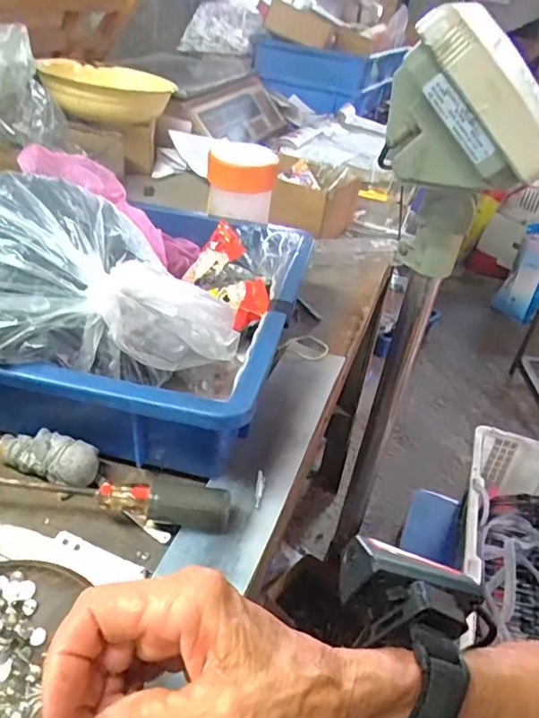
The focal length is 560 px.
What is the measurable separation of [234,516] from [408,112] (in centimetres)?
37.2

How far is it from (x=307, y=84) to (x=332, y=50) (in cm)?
8.7

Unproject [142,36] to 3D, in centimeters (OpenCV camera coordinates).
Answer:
(-29.0, -73.8, 127.4)

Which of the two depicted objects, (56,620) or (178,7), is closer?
(56,620)

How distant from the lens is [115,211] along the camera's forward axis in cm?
41.0

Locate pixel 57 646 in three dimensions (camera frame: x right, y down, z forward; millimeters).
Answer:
(-75, 103, 199)

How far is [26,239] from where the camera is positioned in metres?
0.36

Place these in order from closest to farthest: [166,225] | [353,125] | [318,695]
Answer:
[318,695], [166,225], [353,125]

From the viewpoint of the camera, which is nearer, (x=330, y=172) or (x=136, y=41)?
(x=330, y=172)

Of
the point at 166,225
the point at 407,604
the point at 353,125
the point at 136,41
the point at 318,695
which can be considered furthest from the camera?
the point at 136,41

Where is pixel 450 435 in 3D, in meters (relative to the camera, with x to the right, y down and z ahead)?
(0.471, 0.199, 1.449)

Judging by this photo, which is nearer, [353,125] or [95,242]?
[95,242]

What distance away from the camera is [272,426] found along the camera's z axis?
421 mm

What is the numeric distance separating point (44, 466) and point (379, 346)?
4.555ft

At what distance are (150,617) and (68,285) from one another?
0.22 meters

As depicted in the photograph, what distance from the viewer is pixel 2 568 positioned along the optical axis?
295 millimetres

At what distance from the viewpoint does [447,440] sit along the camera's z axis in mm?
1433

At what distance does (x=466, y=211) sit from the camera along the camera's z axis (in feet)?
1.94

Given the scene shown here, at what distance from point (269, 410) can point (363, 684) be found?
231 millimetres

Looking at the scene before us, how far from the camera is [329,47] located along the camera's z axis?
122.8cm

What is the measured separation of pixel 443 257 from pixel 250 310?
0.943 feet

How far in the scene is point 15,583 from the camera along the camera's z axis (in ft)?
0.95

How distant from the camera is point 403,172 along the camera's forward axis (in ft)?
1.71
